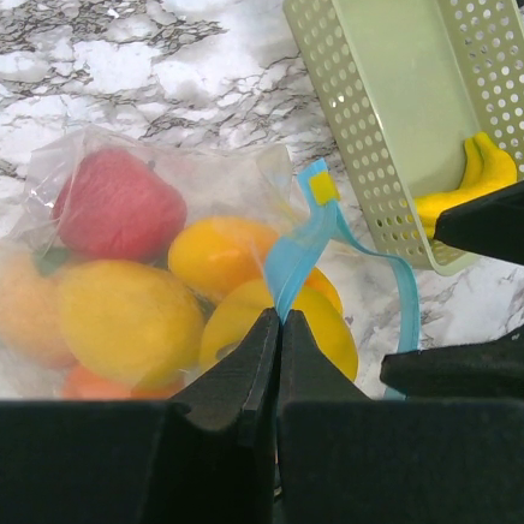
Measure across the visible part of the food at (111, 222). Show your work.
Physical size ~ 6.7 cm
Opposite edges: (87, 255), (150, 170)
Size in pixels = sqrt((150 - 87)**2 + (255 - 170)**2) = 106 px
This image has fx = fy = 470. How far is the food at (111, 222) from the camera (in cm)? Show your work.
Distance from the camera = focal length * physical size / size in pixels = 470 * 6.7 / 106 = 29.7 cm
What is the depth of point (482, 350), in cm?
13.3
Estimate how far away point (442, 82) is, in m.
0.515
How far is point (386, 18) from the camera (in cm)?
48.3
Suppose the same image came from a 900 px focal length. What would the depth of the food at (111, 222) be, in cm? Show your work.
Distance from the camera = focal length * physical size / size in pixels = 900 * 6.7 / 106 = 56.9 cm
